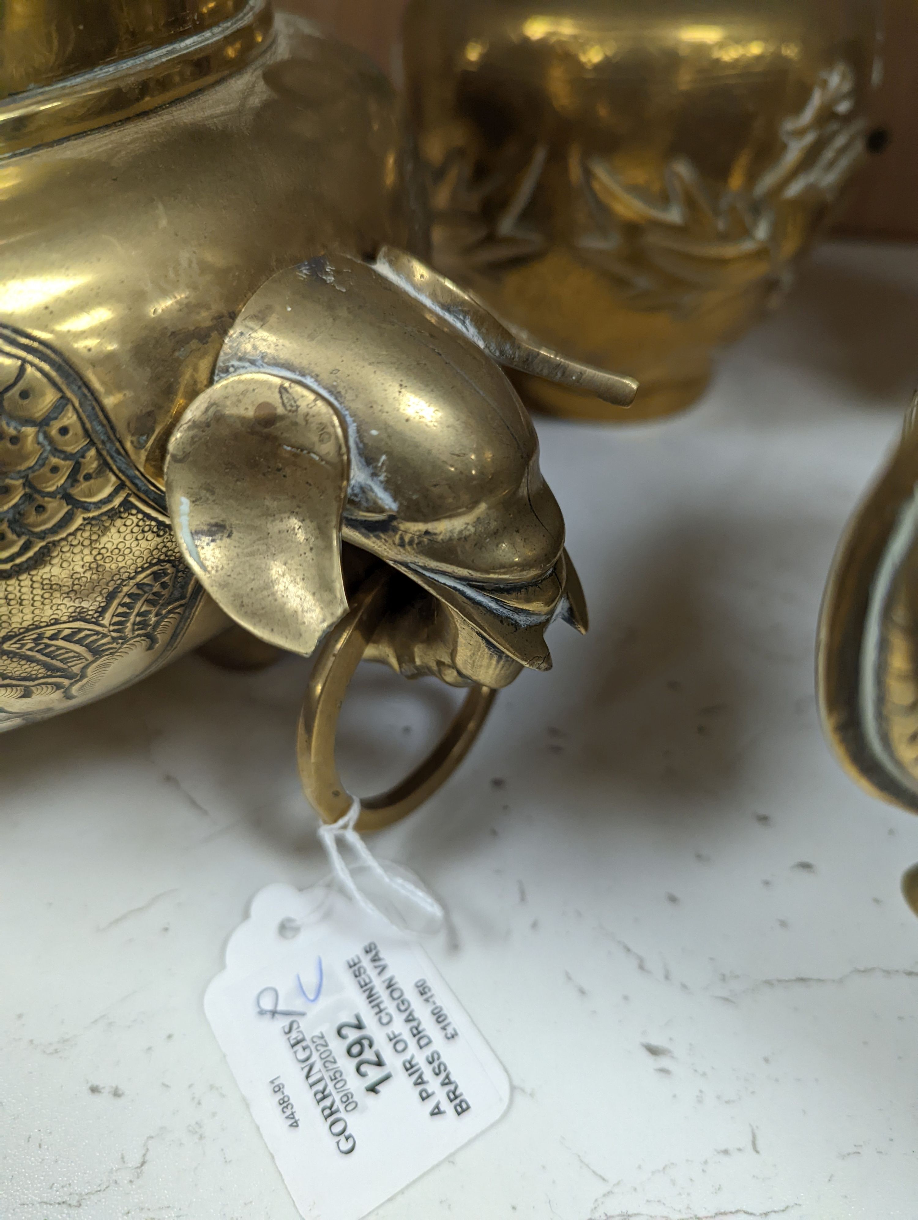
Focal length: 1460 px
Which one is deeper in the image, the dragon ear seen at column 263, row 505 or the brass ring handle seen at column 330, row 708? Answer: The brass ring handle.
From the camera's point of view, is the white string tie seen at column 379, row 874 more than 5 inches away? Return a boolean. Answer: True
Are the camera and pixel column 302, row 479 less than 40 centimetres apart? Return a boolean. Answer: True
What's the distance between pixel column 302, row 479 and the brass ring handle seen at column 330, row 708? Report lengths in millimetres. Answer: 44 millimetres.
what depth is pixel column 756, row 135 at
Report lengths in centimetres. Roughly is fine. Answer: 26 centimetres.
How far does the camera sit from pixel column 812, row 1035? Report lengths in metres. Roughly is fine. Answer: 0.21 metres.
